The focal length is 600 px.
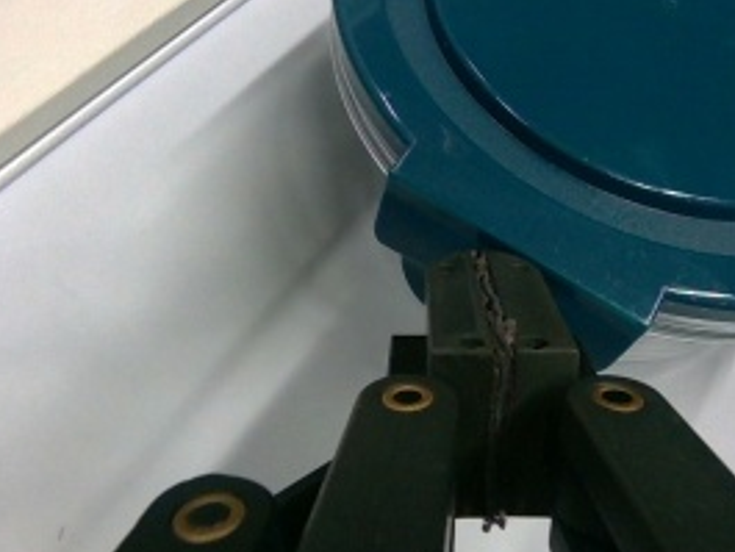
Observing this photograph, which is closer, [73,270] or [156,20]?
[73,270]

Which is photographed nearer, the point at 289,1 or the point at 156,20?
the point at 156,20

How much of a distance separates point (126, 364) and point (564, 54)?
124 mm

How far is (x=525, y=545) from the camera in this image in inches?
5.50

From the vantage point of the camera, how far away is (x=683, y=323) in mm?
89

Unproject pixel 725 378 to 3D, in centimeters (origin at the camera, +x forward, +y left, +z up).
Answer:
(16.1, -10.2, -2.9)

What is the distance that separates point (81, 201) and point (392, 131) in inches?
4.61

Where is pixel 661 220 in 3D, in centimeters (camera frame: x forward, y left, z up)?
(9.1, -4.7, 0.9)

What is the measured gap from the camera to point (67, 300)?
6.39 inches

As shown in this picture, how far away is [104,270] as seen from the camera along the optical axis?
0.167 meters

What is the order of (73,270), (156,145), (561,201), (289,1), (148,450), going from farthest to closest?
(289,1)
(156,145)
(73,270)
(148,450)
(561,201)

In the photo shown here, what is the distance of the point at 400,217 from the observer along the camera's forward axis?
0.311 ft

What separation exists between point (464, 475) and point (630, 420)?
0.89 inches

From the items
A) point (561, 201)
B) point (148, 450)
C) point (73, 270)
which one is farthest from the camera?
point (73, 270)

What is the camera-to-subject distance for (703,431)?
15.4 centimetres

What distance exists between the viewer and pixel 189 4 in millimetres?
199

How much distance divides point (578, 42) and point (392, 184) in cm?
4.7

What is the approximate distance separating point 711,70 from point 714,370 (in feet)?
0.301

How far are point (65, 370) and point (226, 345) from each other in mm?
38

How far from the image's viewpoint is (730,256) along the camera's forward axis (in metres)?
0.089

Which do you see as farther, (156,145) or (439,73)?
(156,145)

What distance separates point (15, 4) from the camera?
191 mm

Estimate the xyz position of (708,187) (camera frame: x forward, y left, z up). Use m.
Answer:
(0.093, -0.055, 0.014)
